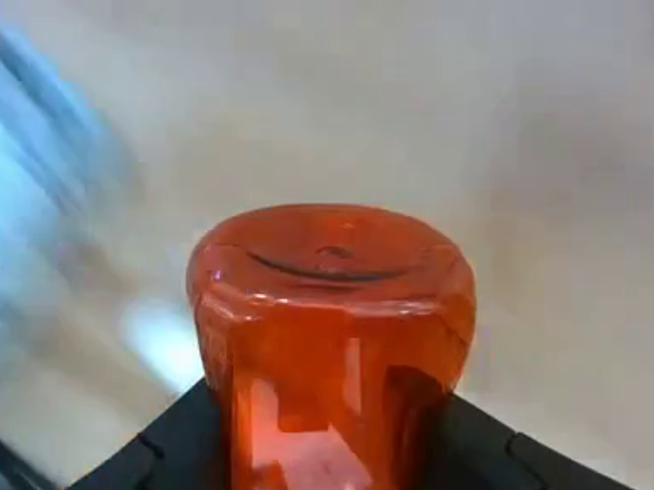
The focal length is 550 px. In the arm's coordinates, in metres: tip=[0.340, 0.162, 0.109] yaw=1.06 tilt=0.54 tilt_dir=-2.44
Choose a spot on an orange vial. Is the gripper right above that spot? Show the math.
Orange vial: at (328, 381)
Where the gripper would land: (450, 307)
Gap right in the picture ≈ 0.014 m, ignoring height (the point only appears left of the landing spot because of the viewpoint)
Gap up in the picture ≈ 0.015 m, ignoring height (the point only appears below the landing spot because of the viewpoint)
Picture right, in the arm's axes = (cos(yaw), sin(yaw)) = (cos(1.06), sin(1.06)) = (0.489, 0.872)
Picture up, in the arm's axes = (-sin(yaw), cos(yaw)) = (-0.872, 0.489)
Move = gap right × picture right + gap up × picture up = 0.014 × (0.489, 0.872) + 0.015 × (-0.872, 0.489) = (-0.006, 0.020) m
Goal = tip + move = (0.340, 0.162) + (-0.006, 0.020) = (0.334, 0.182) m
Length of the move = √((-0.006)² + 0.020²) = 0.021 m
Lined up (within 0.02 m)? 0.021 ≥ 0.02, so no
